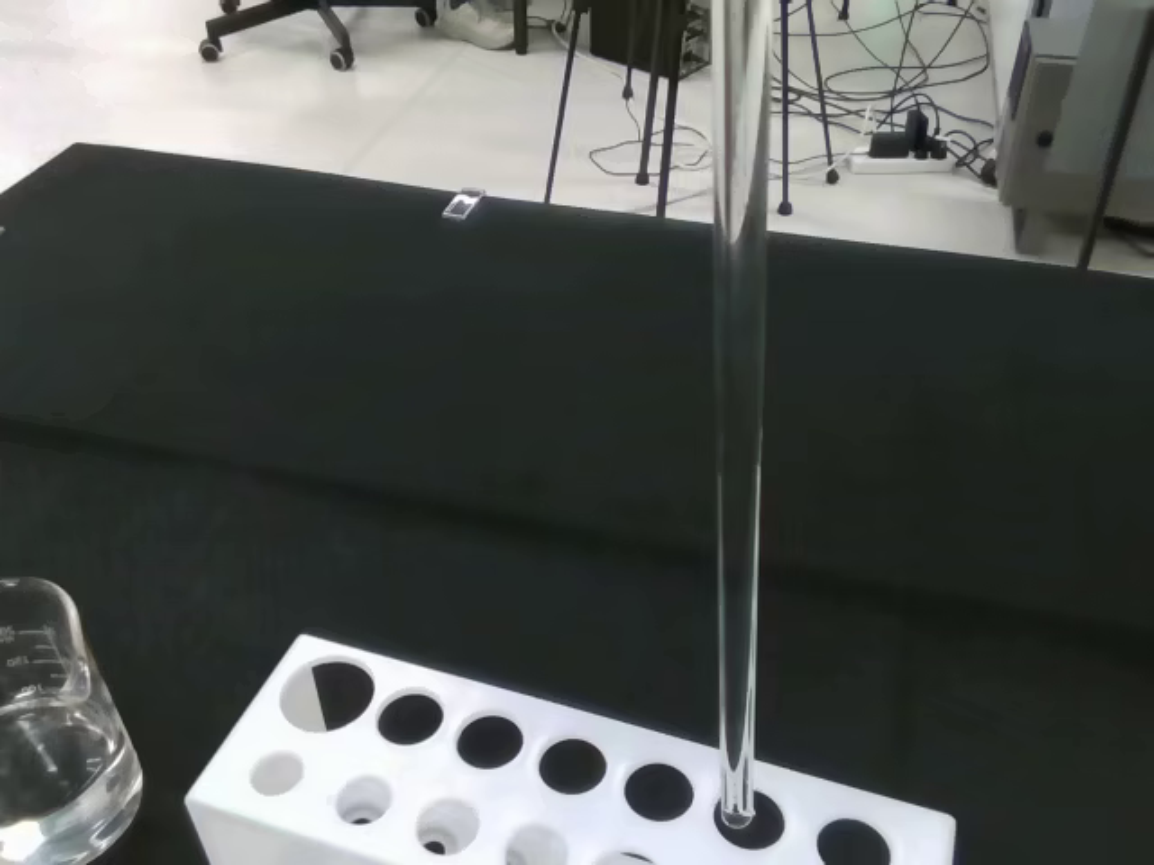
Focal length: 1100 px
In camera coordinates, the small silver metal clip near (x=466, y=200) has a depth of 0.843 metres.
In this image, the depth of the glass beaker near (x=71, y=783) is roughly 0.408 metres.
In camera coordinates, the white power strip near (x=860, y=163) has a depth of 2.533 metres.
